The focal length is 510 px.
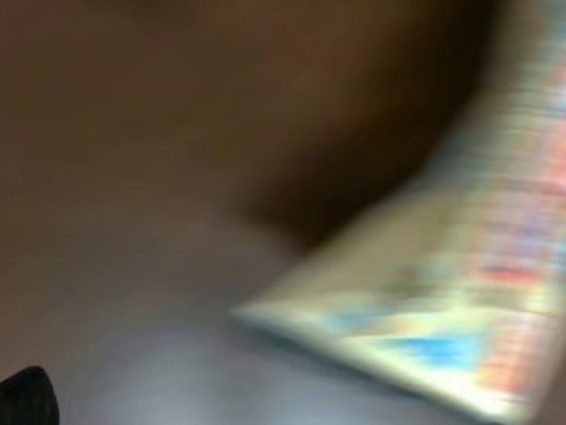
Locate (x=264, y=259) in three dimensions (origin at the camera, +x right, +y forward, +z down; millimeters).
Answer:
(-8, 227, 21)

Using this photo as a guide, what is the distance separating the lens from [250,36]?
0.683 ft

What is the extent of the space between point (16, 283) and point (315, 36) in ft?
0.54

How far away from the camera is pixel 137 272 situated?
22.3cm

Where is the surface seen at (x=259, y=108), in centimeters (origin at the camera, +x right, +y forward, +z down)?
(-0.9, 21.4, -4.3)

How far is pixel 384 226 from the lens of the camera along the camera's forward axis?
7.94 inches

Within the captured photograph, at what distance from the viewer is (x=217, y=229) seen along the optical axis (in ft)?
0.73

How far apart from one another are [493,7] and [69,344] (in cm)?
23.5

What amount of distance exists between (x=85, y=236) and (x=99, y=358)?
0.184ft

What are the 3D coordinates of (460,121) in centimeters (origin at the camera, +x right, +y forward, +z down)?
(7.8, 22.1, -4.0)

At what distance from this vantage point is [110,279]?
223 mm

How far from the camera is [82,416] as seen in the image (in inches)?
9.20

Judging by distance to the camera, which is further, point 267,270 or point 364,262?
point 267,270

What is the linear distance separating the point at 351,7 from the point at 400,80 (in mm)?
36

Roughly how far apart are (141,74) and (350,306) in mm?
124

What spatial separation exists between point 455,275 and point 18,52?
18.9 cm

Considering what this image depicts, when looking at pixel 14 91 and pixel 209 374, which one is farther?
pixel 209 374

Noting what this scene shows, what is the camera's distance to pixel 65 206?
215mm

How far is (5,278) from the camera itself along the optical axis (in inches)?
8.63

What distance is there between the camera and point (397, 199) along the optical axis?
213 mm
